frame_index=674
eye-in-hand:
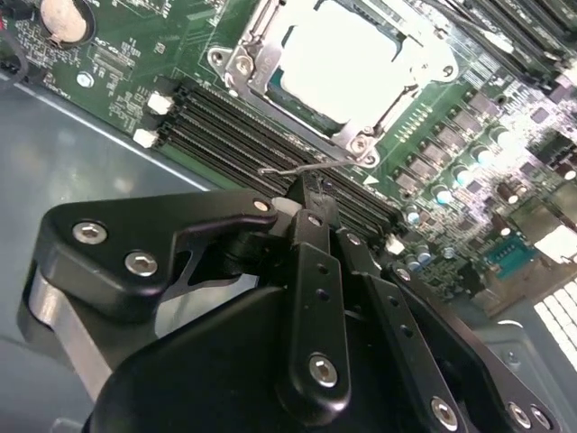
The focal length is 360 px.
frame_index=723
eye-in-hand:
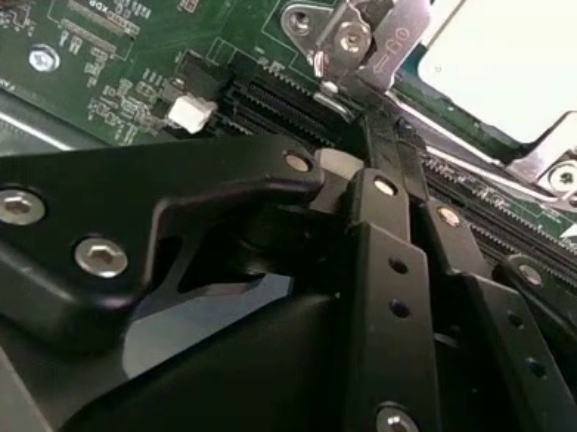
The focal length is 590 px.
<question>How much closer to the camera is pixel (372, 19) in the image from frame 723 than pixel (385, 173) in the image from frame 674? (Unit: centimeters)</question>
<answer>6.3</answer>
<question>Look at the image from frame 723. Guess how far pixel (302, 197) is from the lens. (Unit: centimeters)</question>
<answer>10.8</answer>
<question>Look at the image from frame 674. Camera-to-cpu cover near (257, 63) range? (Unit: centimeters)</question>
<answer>16.5</answer>
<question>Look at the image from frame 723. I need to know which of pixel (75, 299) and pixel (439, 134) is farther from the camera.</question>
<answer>pixel (439, 134)</answer>
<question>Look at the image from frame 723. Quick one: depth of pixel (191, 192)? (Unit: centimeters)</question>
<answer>9.1</answer>
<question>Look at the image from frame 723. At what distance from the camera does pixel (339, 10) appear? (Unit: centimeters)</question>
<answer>13.5</answer>
